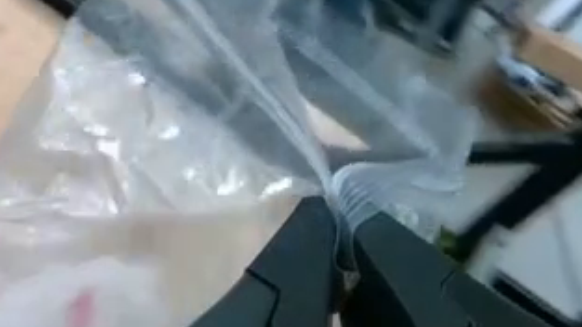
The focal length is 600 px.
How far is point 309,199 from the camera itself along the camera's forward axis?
10.2cm

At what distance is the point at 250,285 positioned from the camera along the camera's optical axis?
0.071m

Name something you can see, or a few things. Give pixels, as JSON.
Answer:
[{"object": "clear plastic bag", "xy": [185, 114]}]

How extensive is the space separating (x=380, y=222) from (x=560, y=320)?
2.779ft

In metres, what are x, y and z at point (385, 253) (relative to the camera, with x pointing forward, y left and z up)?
(0.080, -0.012, -0.012)

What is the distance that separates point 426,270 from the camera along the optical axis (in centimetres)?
7.5

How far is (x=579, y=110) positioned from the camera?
151.61 inches

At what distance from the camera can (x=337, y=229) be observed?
0.295 feet

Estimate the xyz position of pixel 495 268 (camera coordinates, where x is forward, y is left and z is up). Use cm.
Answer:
(73.5, -24.5, -12.5)

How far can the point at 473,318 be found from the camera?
0.207 ft

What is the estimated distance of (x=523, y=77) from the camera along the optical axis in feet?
12.473

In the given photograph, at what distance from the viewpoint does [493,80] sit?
374.5cm
